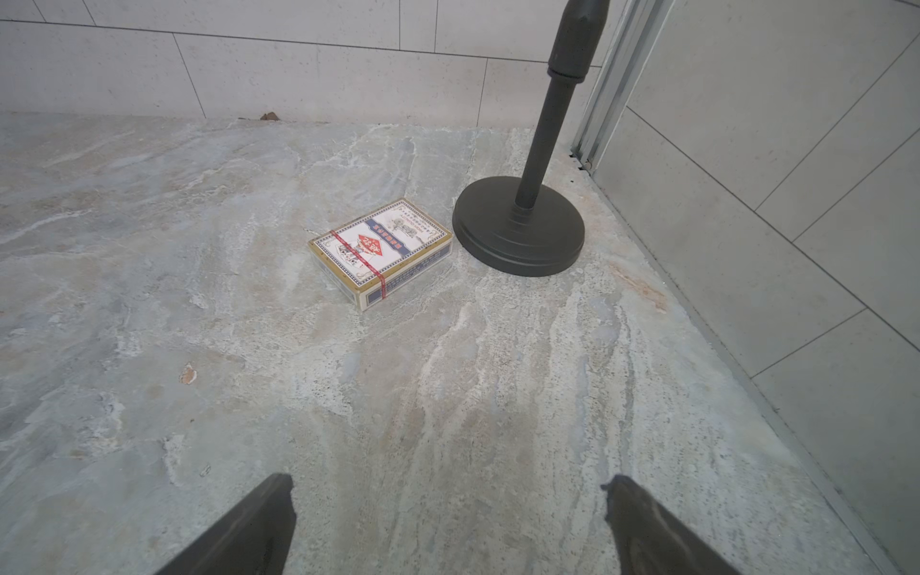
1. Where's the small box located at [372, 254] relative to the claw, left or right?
Left
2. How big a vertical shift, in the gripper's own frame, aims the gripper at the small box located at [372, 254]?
Up: 1.3cm
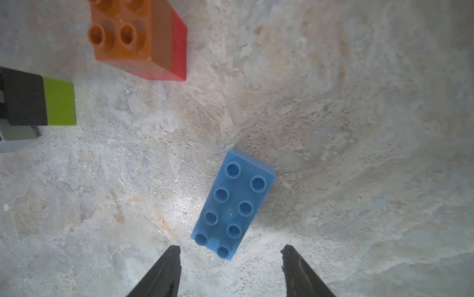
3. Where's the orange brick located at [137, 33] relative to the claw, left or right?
Left
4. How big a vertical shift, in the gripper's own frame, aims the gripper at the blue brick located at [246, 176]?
Up: 3.3cm
